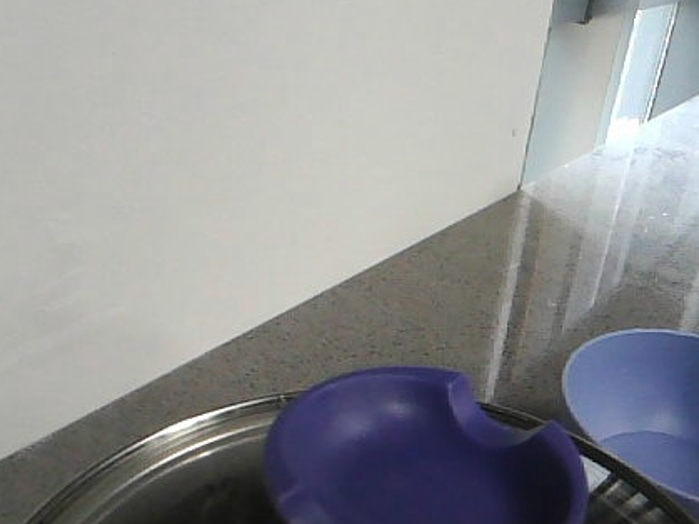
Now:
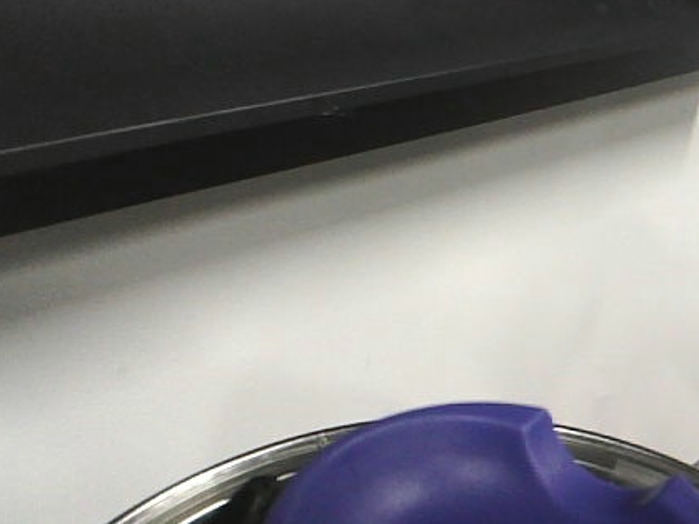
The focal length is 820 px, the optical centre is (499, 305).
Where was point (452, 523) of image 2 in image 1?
moved
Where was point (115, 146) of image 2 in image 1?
out of view
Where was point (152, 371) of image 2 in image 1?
out of view
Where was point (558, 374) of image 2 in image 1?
out of view
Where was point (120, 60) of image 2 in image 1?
out of view
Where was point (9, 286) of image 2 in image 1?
out of view
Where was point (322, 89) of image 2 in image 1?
out of view
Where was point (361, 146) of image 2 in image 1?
out of view
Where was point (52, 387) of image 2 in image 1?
out of view
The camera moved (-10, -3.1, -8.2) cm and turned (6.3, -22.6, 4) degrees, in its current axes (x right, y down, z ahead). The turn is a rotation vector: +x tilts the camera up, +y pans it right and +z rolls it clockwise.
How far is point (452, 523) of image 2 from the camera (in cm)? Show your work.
In image 1: it moved, so can't triangulate
Estimated depth ~ 10.9 cm
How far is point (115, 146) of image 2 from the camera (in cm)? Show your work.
In image 1: out of view, so can't triangulate
Estimated depth ~ 21.9 cm
